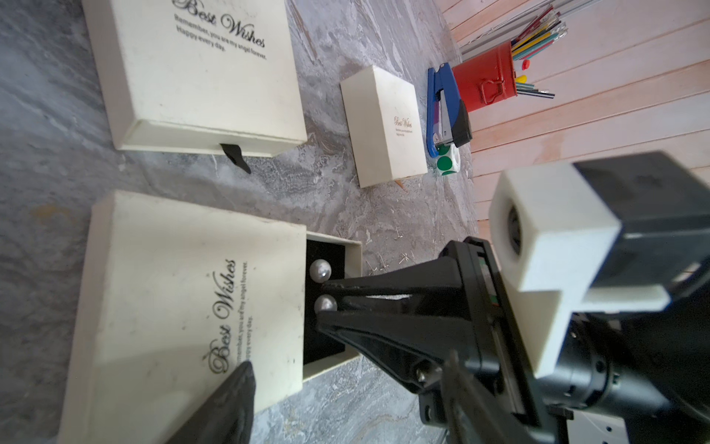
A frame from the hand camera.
The left/right gap between the gripper fingers and the cream cardboard jewelry box at column 172, row 307 measures 5.9 centimeters to the left.
In image space, the end effector points at the cream cardboard jewelry box at column 172, row 307 after moving up.
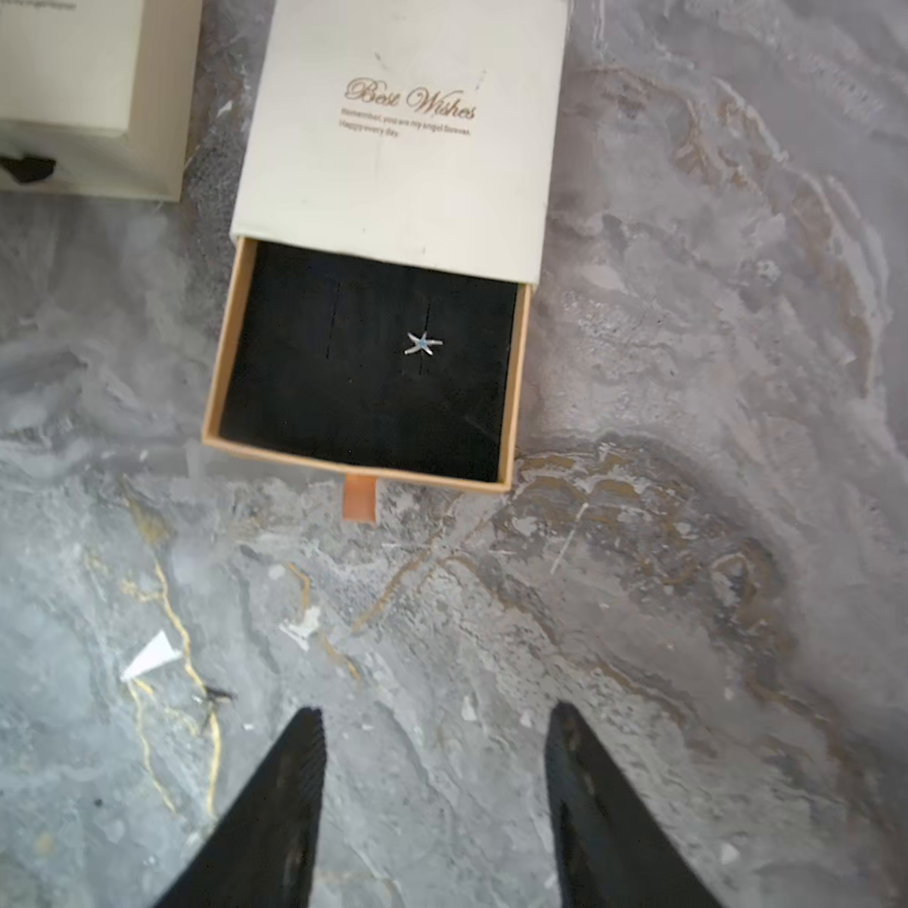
The left/right gap between the gripper fingers and the white paper scrap at column 152, row 657 measures 9.5 centimeters to the left.
In image space, the end effector points at the jewelry box at column 403, row 133 after moving up.
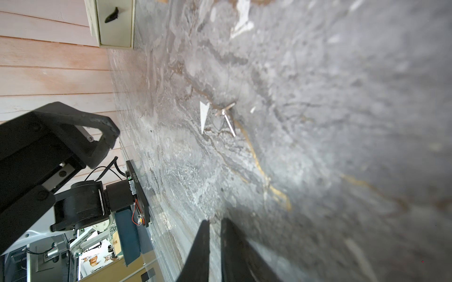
The left/right gap between the gripper fingers and the white triangular fleck at column 204, row 117 measures 0.9 centimeters to the left.
In image space, the end effector points at the white triangular fleck at column 204, row 117 after moving up.
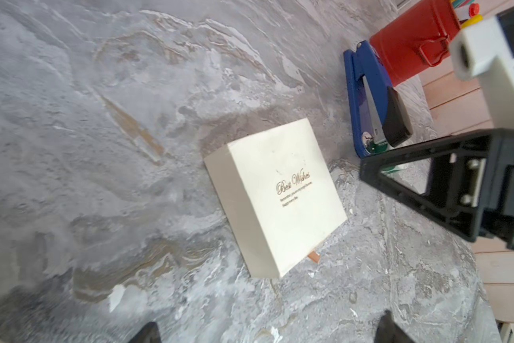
The left/right gap between the gripper fingers and the blue stapler at column 368, row 108 measures 13.3 centimeters to the right.
